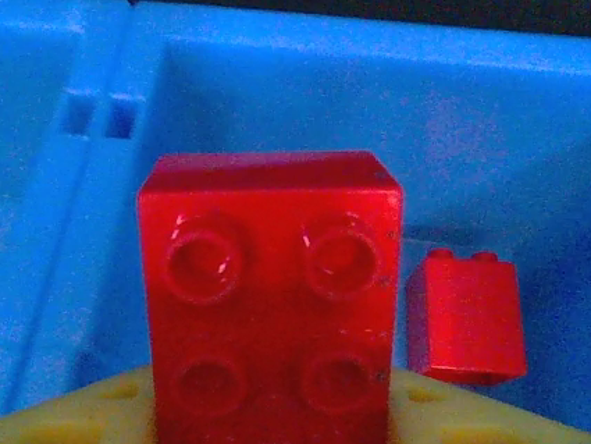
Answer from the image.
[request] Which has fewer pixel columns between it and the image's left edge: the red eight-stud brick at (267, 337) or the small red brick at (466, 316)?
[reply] The red eight-stud brick.
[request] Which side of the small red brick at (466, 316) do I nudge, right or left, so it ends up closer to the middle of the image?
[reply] Right.
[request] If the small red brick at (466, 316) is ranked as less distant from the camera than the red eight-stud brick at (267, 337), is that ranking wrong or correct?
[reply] Wrong.
